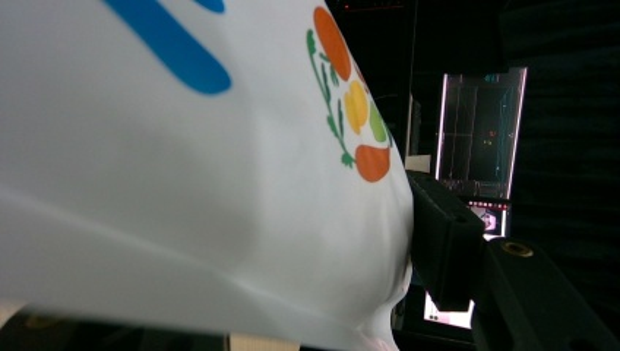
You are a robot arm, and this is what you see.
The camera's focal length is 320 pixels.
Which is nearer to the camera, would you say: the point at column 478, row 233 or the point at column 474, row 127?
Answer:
the point at column 478, row 233
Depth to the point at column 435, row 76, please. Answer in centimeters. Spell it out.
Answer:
one hundred thirty-six centimetres
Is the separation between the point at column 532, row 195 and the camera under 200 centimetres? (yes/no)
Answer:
yes
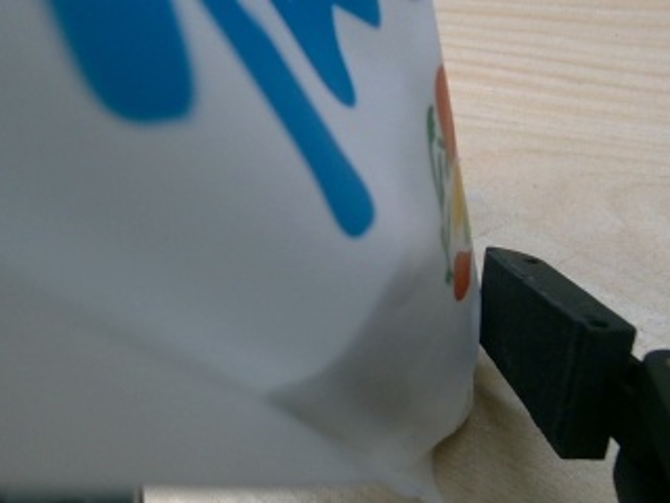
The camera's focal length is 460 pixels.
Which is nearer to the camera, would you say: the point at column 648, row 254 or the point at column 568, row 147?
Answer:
the point at column 648, row 254
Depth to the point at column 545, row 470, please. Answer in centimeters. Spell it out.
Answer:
ten centimetres
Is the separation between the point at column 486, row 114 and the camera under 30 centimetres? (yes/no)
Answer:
yes
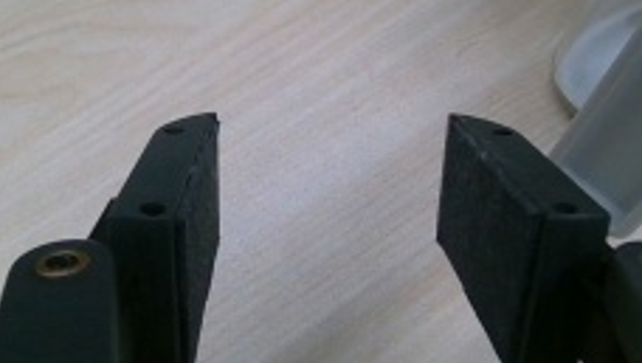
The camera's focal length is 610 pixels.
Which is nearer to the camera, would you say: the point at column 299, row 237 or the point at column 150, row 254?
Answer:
the point at column 150, row 254
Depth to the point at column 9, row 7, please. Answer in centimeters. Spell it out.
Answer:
nineteen centimetres
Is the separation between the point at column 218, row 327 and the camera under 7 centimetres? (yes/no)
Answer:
no
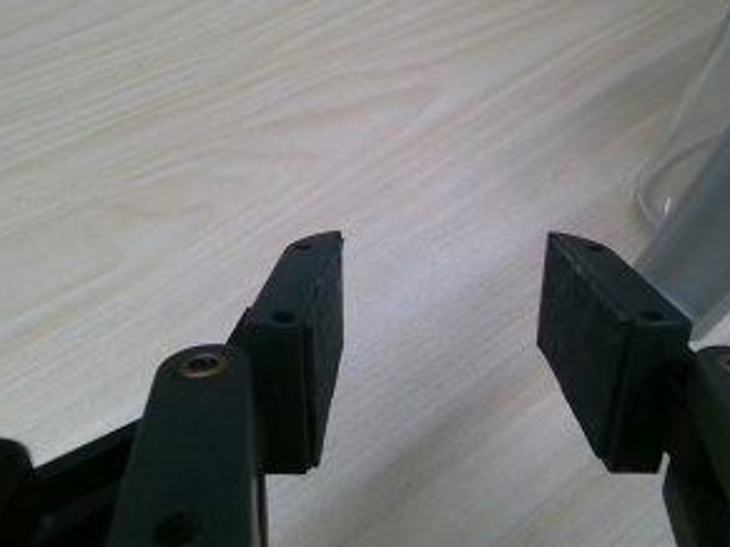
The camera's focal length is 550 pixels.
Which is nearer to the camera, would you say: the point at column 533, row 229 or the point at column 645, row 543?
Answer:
the point at column 645, row 543
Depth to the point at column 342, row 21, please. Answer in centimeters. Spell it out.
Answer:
twenty-three centimetres
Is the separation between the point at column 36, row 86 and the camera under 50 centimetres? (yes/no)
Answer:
yes
